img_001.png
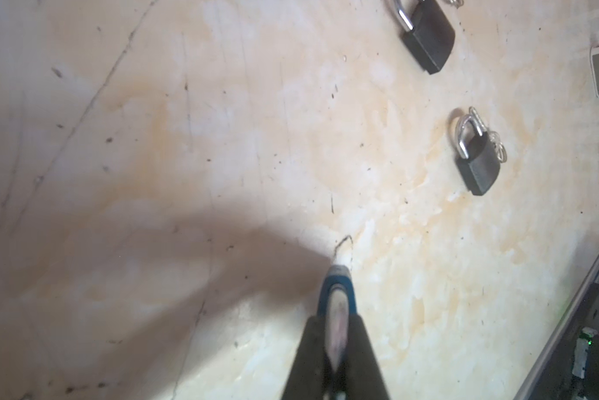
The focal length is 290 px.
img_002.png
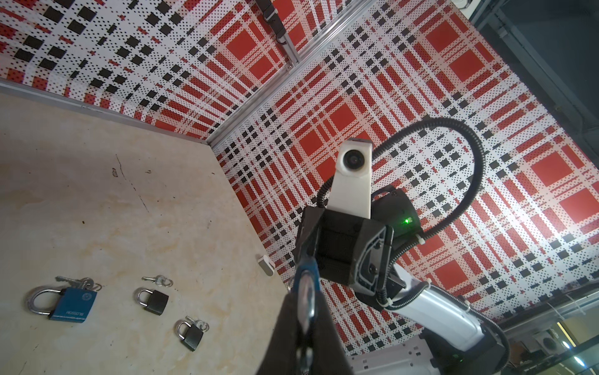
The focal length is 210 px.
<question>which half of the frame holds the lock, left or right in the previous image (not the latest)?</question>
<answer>right</answer>
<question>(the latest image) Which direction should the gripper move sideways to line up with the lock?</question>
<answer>left</answer>
